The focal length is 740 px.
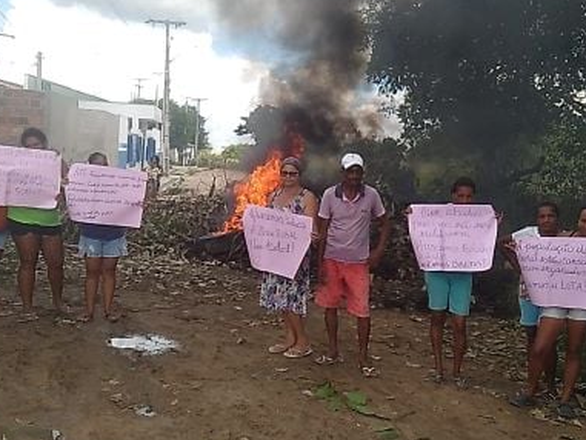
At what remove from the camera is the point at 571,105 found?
11.5 meters

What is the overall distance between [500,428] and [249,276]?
5510mm

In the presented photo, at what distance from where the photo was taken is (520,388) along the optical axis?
6139 millimetres

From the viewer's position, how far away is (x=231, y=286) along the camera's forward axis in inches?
371

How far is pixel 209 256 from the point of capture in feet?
36.3

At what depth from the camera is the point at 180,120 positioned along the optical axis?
79.9 metres

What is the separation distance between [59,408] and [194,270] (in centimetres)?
539

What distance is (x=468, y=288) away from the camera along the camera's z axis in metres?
5.75

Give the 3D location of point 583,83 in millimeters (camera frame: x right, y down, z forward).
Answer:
(4469, -2092, 11396)

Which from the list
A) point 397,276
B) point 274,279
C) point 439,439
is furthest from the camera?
point 397,276

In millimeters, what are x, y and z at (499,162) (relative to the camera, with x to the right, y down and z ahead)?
(3361, -941, 12109)

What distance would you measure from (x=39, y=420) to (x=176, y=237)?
7.37 metres

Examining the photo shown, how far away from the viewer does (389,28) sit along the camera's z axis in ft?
39.4

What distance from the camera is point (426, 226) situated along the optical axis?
227 inches

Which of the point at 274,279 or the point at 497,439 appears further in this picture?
the point at 274,279

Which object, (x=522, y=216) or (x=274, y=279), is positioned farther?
(x=522, y=216)

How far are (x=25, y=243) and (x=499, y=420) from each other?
4.15m

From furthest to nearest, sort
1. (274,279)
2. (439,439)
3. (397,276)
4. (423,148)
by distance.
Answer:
(423,148) > (397,276) > (274,279) > (439,439)

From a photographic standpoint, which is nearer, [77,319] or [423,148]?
[77,319]

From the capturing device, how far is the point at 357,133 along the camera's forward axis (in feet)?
45.5

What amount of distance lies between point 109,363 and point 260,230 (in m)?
1.58

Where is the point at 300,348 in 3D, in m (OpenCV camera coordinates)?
(0.07, 1.09, 6.35)

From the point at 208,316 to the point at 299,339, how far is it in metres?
1.72
